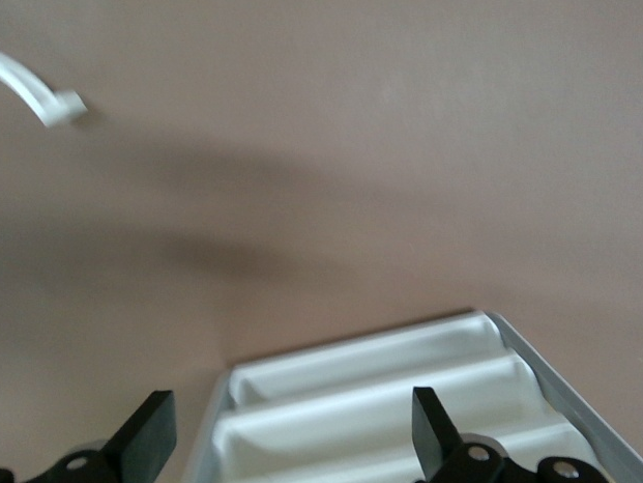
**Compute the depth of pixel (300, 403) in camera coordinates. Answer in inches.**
13.0 inches

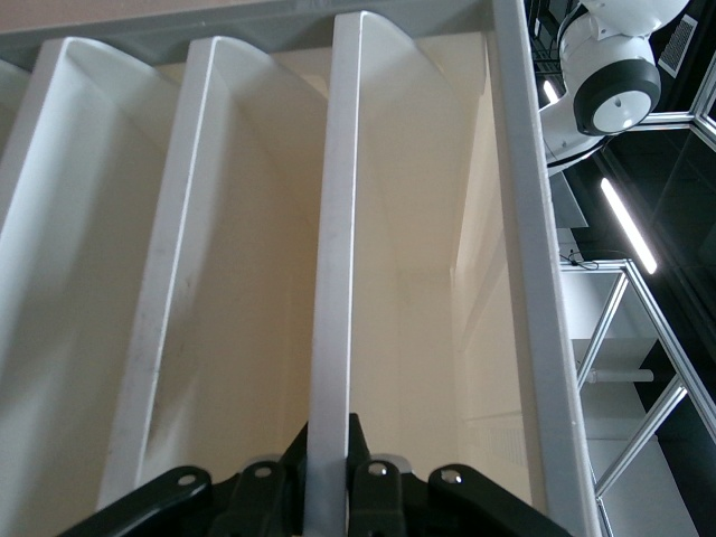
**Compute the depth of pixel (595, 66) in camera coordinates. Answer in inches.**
19.1 inches

